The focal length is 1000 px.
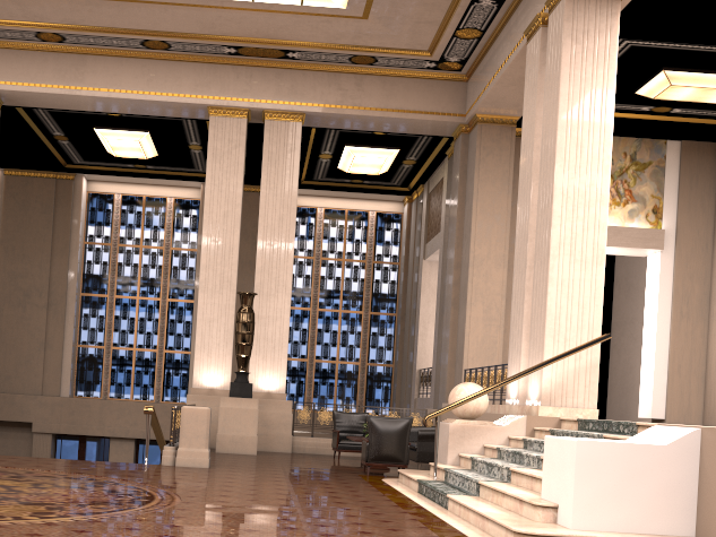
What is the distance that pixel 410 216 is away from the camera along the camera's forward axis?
26.0m

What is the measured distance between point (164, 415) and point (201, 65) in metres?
9.38

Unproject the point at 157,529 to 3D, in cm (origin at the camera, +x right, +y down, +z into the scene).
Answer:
(-141, 183, 681)

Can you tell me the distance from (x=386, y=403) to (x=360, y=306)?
103 inches

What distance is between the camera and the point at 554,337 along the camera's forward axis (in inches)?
490

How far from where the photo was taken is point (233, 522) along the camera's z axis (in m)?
7.47

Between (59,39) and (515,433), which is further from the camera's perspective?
(59,39)

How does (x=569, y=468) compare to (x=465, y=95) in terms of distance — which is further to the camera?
(x=465, y=95)

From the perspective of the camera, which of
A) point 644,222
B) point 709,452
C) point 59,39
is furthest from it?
point 644,222

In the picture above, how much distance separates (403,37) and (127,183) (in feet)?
35.1

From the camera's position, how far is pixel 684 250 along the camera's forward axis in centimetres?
1952

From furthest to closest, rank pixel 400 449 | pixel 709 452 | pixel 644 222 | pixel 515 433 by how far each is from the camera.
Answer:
pixel 644 222, pixel 400 449, pixel 515 433, pixel 709 452

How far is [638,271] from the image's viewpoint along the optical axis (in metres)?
25.4

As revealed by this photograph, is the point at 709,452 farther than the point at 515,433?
No

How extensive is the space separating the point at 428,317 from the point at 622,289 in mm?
5783

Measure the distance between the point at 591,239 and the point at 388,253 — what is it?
13934mm

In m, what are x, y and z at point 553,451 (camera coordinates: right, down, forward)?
(1.55, 1.45, 7.91)

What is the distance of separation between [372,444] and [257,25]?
7864 mm

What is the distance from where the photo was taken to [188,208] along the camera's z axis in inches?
1026

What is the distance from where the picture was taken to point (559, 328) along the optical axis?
12.5m

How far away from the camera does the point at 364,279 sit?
1035 inches

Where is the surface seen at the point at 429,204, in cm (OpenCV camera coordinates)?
(166, -149, 2404)

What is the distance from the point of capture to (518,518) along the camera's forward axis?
784 centimetres
